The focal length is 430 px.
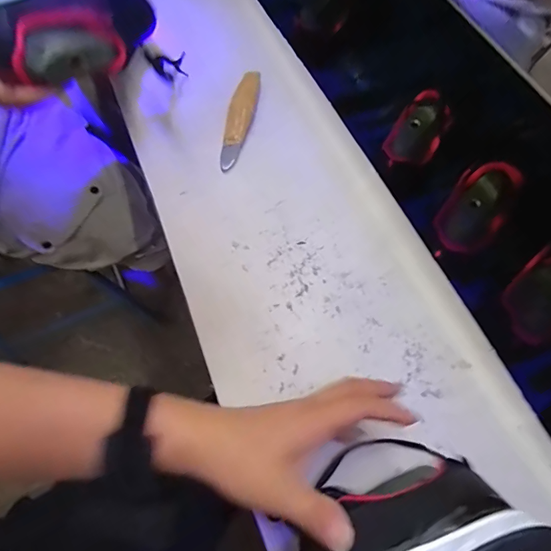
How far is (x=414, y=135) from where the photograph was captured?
53.0cm

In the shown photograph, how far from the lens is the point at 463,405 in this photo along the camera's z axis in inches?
15.80

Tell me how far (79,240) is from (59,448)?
0.487 m

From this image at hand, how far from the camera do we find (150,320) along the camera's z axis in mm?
1260

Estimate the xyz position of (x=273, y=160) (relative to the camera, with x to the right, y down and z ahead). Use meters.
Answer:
(-0.002, -0.148, 0.548)

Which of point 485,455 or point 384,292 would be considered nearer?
point 485,455

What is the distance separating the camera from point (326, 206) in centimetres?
51.7

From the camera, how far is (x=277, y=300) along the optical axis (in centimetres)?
45.6

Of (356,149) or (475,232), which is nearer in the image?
(475,232)

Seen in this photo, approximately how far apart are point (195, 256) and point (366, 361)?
8.36 inches

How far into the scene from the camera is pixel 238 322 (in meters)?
0.439

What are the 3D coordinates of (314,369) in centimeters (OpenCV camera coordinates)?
(3.9, 9.1, 42.3)

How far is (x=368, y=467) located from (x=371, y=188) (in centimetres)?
31.8

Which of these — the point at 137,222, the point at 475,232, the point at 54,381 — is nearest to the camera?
the point at 54,381

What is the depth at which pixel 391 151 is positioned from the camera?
52.9cm

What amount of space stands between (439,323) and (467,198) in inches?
6.21

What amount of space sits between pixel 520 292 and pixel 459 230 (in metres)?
0.093

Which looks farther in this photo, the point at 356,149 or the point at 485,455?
the point at 356,149

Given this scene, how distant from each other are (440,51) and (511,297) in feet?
1.487

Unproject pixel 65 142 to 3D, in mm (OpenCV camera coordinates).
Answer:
(-353, -226, 753)

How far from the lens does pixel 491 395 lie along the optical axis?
0.404 m

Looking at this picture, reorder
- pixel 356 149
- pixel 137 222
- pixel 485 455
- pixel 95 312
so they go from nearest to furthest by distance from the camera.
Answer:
pixel 485 455 < pixel 356 149 < pixel 137 222 < pixel 95 312

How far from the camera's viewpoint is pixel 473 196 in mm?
479
